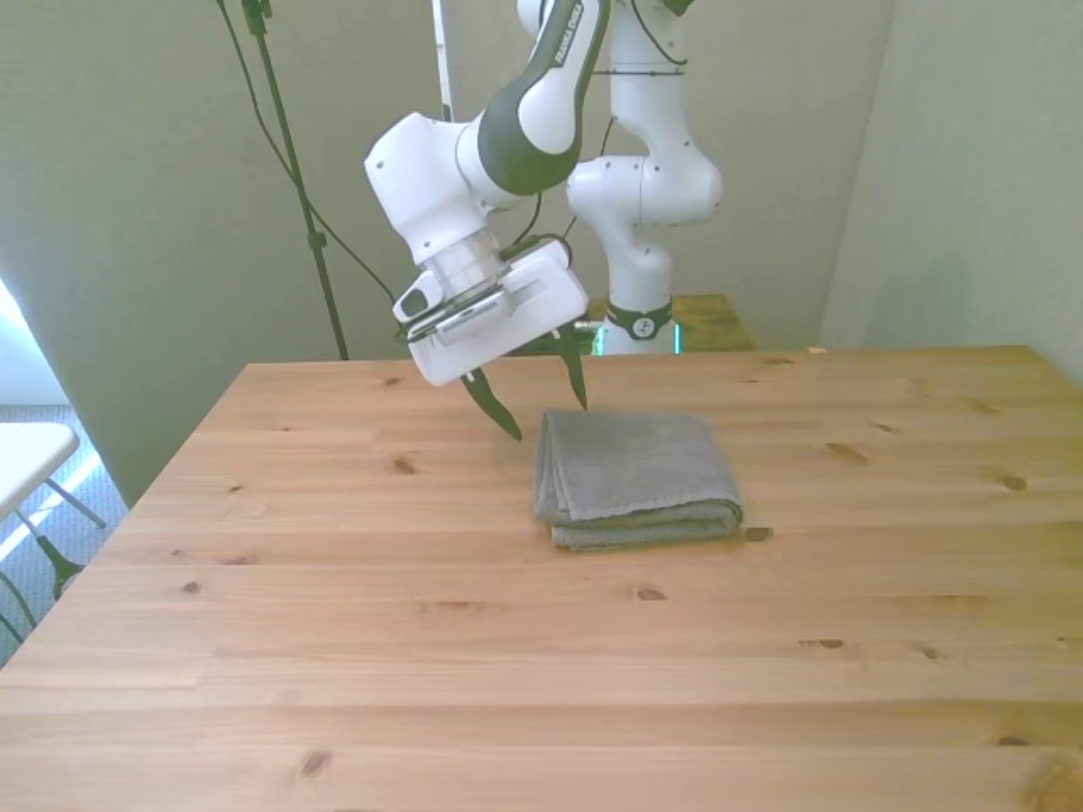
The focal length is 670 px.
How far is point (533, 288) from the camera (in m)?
0.696
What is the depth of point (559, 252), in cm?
69.1
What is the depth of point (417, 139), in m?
0.643
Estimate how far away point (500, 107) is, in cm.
60.9
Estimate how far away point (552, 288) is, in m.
0.691
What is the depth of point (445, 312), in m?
0.704
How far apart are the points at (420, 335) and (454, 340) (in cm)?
3.7
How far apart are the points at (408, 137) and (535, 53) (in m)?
0.148
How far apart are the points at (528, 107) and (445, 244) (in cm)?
15.0
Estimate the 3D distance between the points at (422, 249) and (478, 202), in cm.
8.3
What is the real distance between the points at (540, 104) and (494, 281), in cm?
17.6
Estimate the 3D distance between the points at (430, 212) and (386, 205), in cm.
4.7
